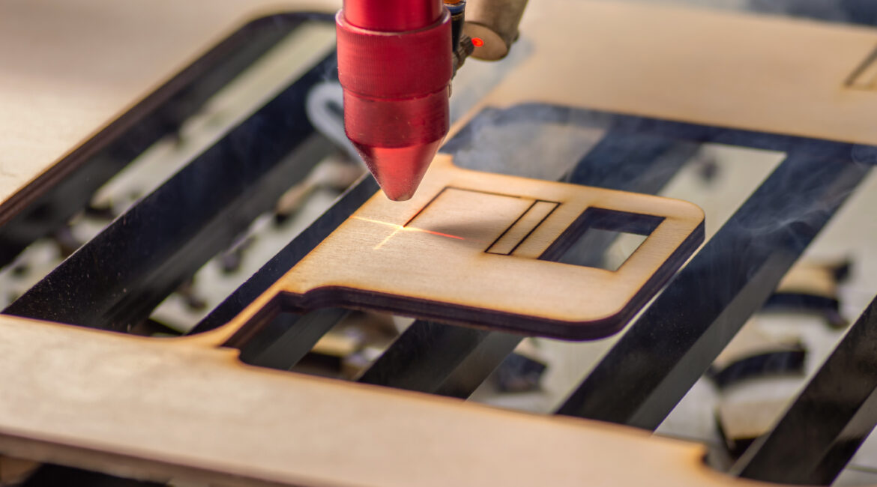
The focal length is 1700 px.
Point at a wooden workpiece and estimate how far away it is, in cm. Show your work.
Position in the image: (490, 257)
Opposite edges: (220, 330), (701, 239)
Span in the image = √((701 - 220)² + (330 - 239)²) = 490 px
Real span ≈ 12.5 cm
Distance from the camera = focal length · real span / span in the image = 1700 · 12.5 / 490 = 43.4 cm
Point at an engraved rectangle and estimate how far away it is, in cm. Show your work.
Position in the image: (470, 215)
Opposite edges: (406, 223), (531, 206)
Span in the image = √((531 - 406)² + (223 - 206)²) = 126 px
Real span ≈ 3.4 cm
Distance from the camera = focal length · real span / span in the image = 1700 · 3.4 / 126 = 45.9 cm
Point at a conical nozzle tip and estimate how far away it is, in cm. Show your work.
Position in the image: (399, 167)
Opposite edges: (368, 169), (432, 161)
Span in the image = √((432 - 368)² + (169 - 161)²) = 64 px
Real span ≈ 1.6 cm
Distance from the camera = focal length · real span / span in the image = 1700 · 1.6 / 64 = 42.5 cm
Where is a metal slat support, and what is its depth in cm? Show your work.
Position in the image: (728, 289)
Opposite edges: (599, 418), (849, 147)
Span in the image = √((849 - 599)² + (418 - 147)²) = 369 px
Real span ≈ 9.9 cm
Distance from the camera = focal length · real span / span in the image = 1700 · 9.9 / 369 = 45.6 cm
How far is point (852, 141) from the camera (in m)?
0.502
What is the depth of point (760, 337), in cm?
59.5
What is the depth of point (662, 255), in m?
0.432
